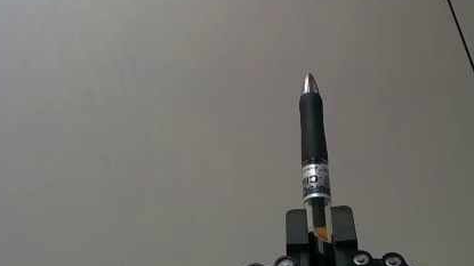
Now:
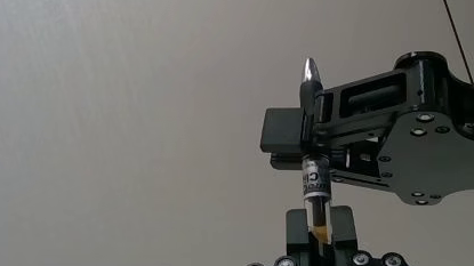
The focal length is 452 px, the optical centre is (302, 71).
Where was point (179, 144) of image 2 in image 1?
[190, 167]
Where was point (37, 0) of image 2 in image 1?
[49, 32]
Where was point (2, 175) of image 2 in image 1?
[20, 203]
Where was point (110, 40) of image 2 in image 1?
[120, 67]
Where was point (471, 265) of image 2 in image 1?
out of view
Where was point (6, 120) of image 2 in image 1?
[22, 149]
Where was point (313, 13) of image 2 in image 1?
[319, 31]
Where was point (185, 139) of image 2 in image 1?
[195, 162]
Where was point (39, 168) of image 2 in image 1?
[55, 195]
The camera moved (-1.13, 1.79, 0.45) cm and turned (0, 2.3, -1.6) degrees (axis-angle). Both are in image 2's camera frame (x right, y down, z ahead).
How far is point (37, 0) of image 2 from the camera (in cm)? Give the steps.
In image 1: (49, 32)
Lens distortion: small
With the camera's turn undone = (49, 32) rotated by (0, -2.3, 1.6) degrees = (26, 24)
Disparity in y = 24 - 0 = 24 px
Pixels from centre = 24 - 71 = -47 px
Depth = (focal length * move down - pixels from centre * move ahead) / disparity = (452 * 1.79 - (-47) * 0.45) / 24 = (809.08 - (-21.15)) / 24 = 830.23 / 24 = 34.6 cm
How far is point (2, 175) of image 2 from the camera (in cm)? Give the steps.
In image 1: (20, 203)
Lens distortion: small
With the camera's turn undone = (20, 203) rotated by (0, -2.3, 1.6) degrees = (-10, 198)
Disparity in y = 198 - 175 = 23 px
Pixels from centre = 198 - 71 = 127 px
Depth = (focal length * move down - pixels from centre * move ahead) / disparity = (452 * 1.79 - 127 * 0.45) / 23 = (809.08 - 57.15) / 23 = 751.93 / 23 = 32.7 cm
